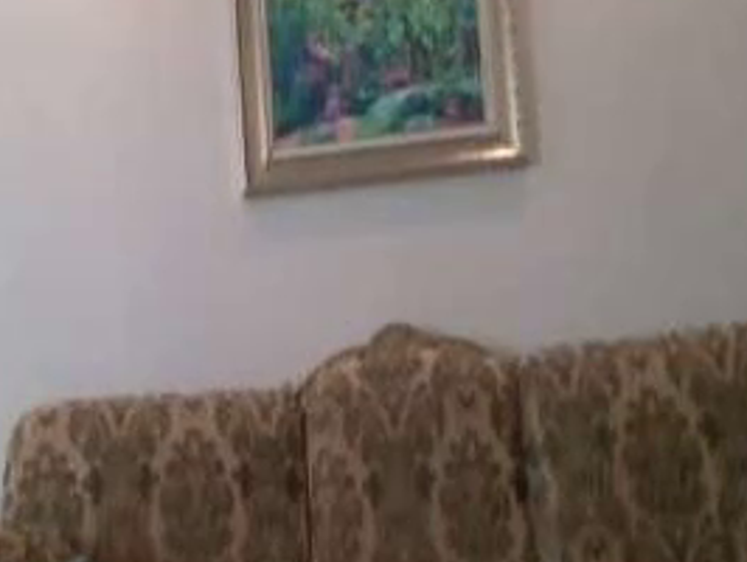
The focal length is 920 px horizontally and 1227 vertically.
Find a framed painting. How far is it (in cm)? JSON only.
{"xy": [377, 35], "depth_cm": 266.3}
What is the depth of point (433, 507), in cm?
218.7
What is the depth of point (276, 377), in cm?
258.2
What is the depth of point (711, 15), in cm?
261.8
